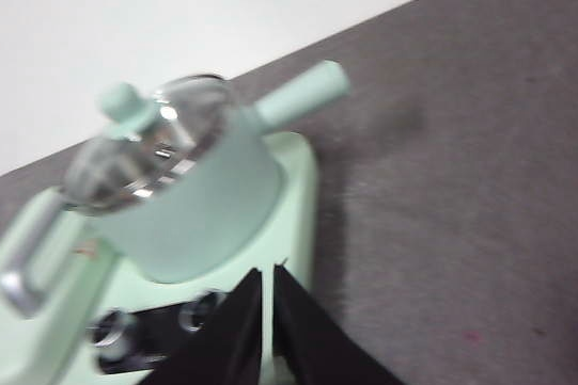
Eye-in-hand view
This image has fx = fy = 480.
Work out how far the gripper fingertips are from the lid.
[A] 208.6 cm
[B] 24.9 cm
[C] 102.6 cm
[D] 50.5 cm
B
